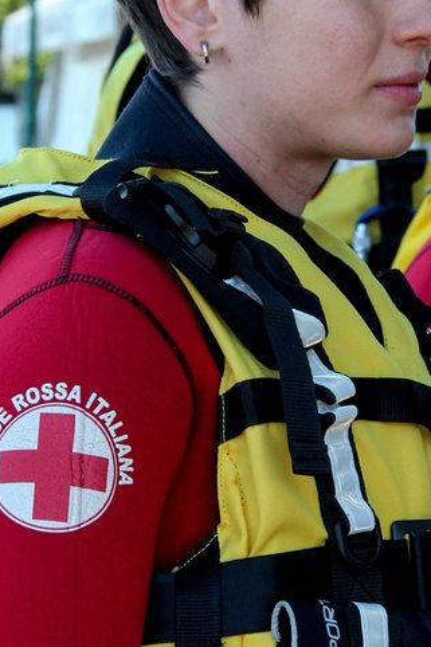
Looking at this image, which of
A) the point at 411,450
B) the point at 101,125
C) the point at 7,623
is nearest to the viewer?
the point at 7,623

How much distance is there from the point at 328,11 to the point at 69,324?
1.38 ft

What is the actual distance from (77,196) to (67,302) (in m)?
0.12

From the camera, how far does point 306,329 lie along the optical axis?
1.76 meters

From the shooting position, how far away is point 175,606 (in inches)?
66.5

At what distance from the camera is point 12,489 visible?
62.7 inches

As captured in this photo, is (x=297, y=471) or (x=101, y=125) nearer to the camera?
(x=297, y=471)

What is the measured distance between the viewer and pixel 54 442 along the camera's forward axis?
1.59 metres

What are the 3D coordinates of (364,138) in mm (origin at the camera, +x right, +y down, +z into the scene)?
(138, -171, 1888)

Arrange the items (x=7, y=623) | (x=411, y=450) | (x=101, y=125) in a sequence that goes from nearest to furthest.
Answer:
(x=7, y=623), (x=411, y=450), (x=101, y=125)

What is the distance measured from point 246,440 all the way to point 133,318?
0.15m

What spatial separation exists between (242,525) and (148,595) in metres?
0.10

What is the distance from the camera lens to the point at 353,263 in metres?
2.03

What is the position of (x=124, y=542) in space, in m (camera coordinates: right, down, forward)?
(-0.07, 0.17, 1.61)

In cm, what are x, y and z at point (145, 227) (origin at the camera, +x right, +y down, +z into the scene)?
(-6, -8, 169)

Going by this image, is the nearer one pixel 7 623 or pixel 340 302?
pixel 7 623

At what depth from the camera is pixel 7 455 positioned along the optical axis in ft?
5.23

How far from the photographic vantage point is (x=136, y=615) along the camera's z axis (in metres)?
1.62

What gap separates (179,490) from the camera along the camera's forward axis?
1.70m

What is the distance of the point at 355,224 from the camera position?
350cm

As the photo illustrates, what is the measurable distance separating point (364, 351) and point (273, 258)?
135 mm

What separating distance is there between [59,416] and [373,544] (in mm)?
327

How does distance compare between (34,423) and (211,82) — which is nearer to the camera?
(34,423)
